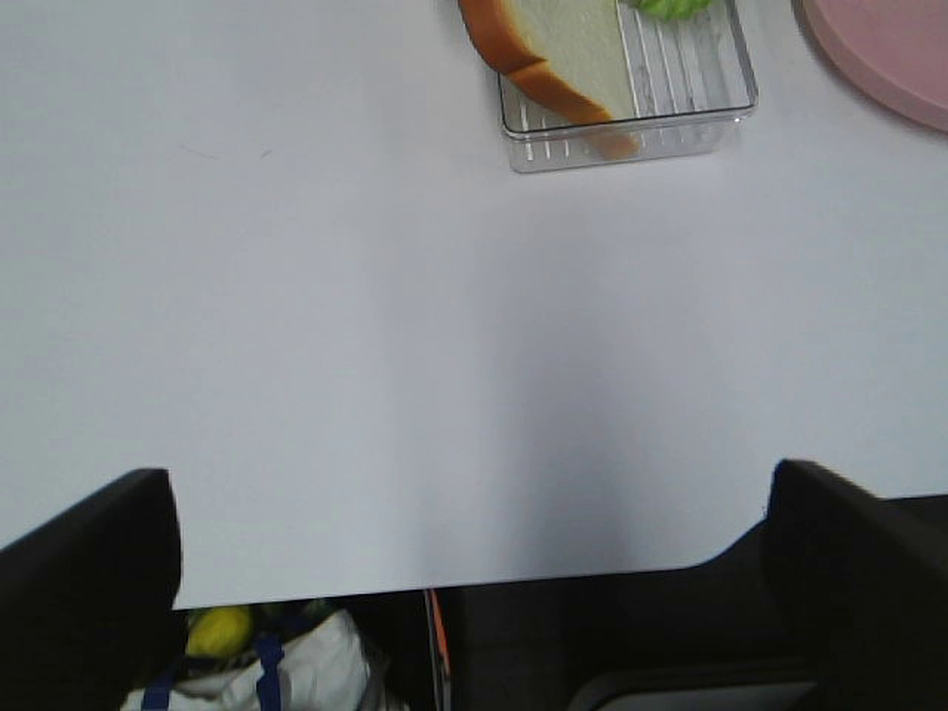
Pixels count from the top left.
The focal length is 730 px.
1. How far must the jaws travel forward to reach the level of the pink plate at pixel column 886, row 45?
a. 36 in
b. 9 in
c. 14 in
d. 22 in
c.
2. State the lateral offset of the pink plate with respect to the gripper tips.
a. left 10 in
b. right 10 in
b.
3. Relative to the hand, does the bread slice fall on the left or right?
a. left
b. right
b.
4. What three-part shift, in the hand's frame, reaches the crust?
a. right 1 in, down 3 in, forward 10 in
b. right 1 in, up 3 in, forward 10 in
b.
